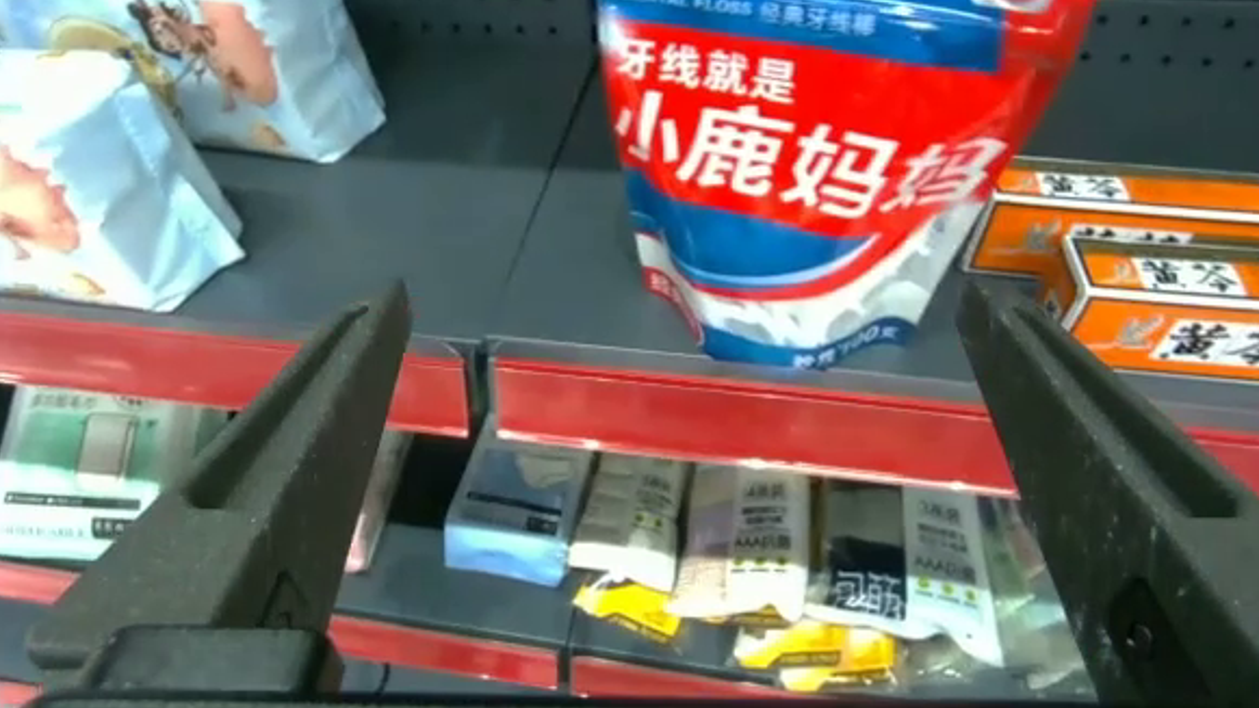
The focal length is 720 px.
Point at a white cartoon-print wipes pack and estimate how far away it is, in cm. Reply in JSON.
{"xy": [87, 215], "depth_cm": 30.4}
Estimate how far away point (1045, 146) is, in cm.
41.1
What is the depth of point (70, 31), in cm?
39.9
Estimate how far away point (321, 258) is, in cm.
37.6
